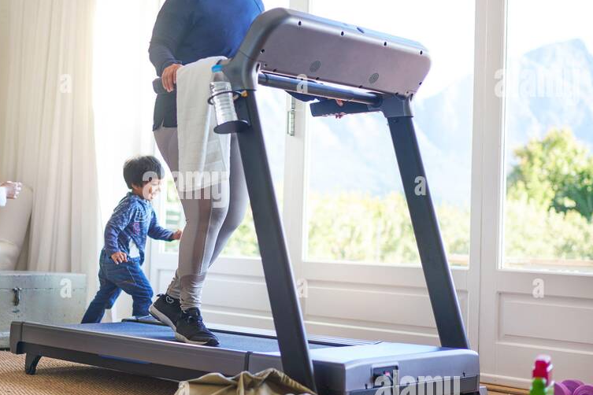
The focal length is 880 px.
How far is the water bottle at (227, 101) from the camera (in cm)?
218.2
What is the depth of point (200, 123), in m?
2.328
